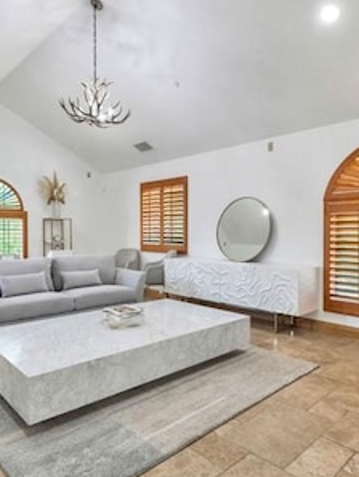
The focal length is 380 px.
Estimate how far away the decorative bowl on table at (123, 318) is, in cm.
322.9
